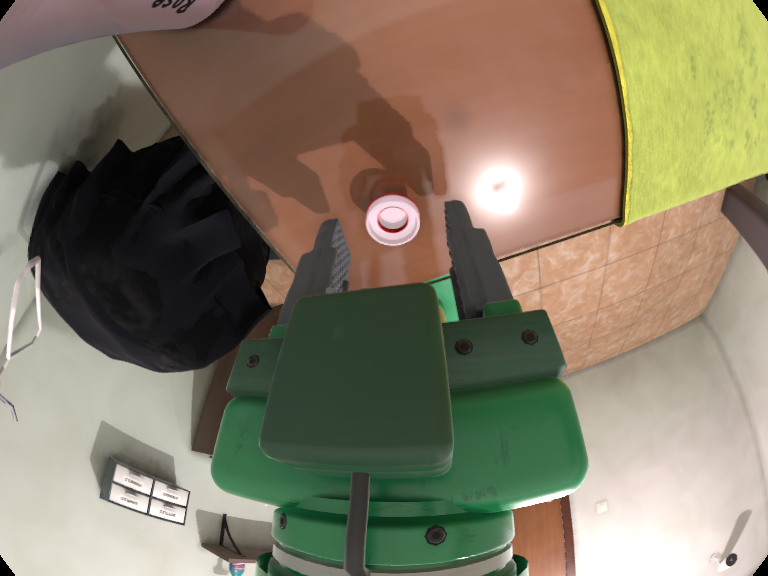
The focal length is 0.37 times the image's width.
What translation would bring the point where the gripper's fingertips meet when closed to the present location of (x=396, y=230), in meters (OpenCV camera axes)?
(0.002, -0.003, 0.016)

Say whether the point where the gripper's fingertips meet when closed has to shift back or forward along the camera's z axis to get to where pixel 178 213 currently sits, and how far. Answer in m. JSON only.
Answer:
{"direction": "forward", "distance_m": 0.129}

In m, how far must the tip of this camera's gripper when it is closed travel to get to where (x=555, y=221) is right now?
0.12

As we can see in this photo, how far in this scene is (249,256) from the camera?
1.579 ft

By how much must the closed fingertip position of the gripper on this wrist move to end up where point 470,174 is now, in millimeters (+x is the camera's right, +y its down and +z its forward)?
(47, -37, 3)

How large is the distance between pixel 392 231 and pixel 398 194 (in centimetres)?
2.5

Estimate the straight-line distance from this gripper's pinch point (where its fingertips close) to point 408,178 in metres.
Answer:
0.04

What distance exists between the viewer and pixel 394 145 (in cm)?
14.7

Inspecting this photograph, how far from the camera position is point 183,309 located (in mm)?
326

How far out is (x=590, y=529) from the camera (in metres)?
1.09

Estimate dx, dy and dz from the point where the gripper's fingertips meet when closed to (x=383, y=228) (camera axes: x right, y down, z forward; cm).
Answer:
(-0.6, -0.4, 1.4)

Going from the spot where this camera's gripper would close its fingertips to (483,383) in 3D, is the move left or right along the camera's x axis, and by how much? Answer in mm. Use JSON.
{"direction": "right", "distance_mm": 17}

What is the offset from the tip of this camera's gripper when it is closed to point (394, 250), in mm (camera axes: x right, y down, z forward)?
(2, 5, 47)

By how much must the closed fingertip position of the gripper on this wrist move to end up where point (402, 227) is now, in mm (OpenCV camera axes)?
(5, -5, 15)

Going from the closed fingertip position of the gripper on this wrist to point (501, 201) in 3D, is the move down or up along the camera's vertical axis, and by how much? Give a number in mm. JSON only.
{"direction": "up", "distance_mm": 25}

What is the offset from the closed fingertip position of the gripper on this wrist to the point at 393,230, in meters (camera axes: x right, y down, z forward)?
(0.000, -0.003, 0.016)

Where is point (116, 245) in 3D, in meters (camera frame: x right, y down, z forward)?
(-0.324, -0.051, 0.229)

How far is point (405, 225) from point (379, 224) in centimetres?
1.6

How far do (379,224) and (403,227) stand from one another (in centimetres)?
1.5

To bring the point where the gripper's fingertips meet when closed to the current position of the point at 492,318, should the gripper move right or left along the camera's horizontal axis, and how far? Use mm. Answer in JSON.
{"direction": "right", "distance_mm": 23}
